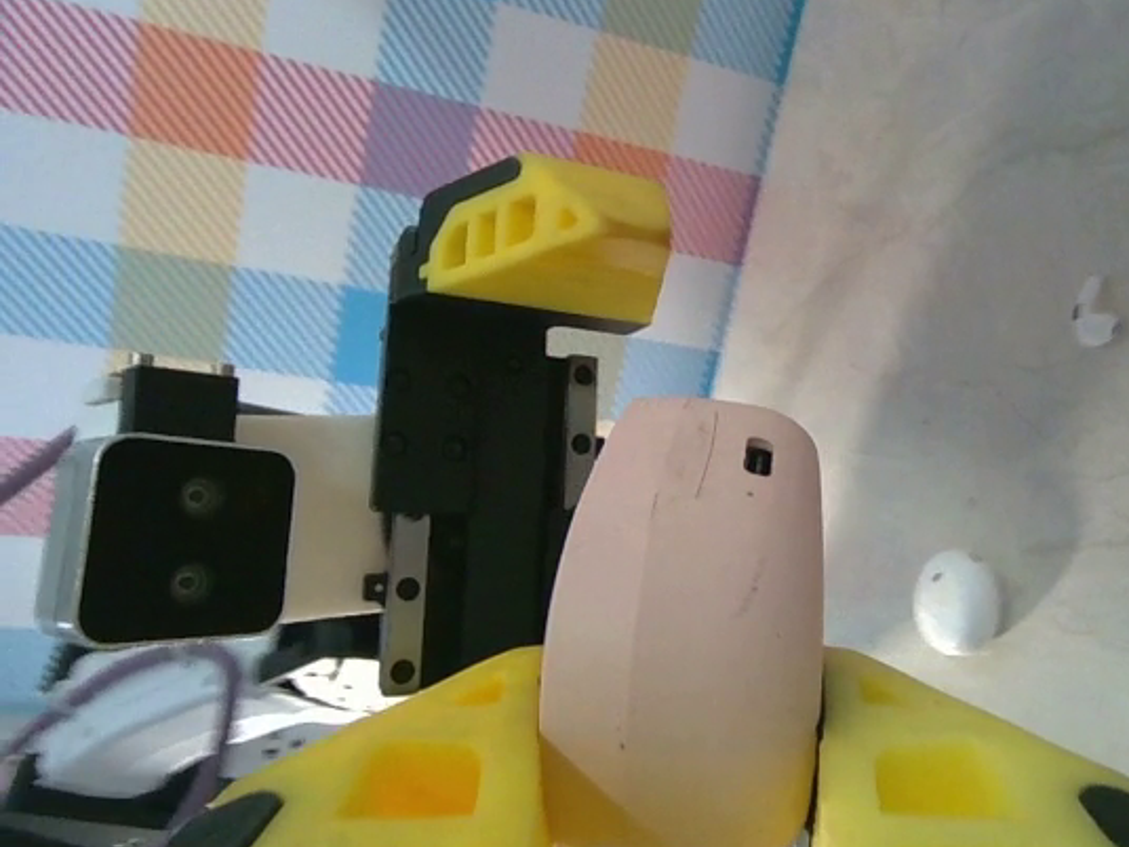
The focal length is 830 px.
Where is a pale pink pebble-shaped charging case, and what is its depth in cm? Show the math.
Position in the image: (683, 607)
Edge pixels: (546, 626), (822, 635)
Apparent size = √((822 - 546)² + (635 - 626)²) = 276 px
Actual size ≈ 2.7 cm
Depth = focal length · actual size / apparent size = 830 · 2.7 / 276 = 8.1 cm
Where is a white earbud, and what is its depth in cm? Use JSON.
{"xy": [1087, 312], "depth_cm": 35.2}
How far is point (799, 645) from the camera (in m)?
0.08
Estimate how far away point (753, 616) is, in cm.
7.9
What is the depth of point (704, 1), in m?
0.74
